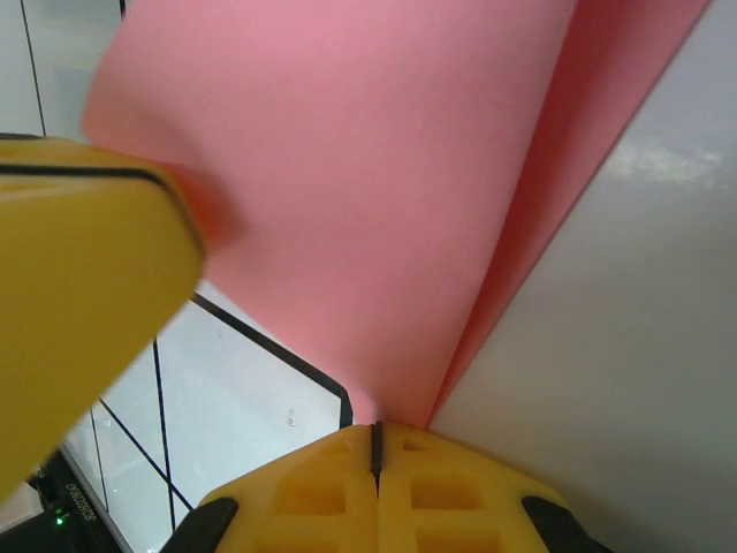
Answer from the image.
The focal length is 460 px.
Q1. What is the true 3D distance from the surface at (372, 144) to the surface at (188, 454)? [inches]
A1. 5.9 inches

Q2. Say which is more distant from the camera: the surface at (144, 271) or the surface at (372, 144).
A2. the surface at (372, 144)

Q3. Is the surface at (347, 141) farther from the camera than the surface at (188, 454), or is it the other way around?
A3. the surface at (188, 454)

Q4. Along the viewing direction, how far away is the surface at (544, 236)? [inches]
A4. 2.5 inches

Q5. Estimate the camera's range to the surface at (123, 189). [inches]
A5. 2.1 inches

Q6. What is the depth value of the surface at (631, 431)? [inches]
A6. 2.4 inches

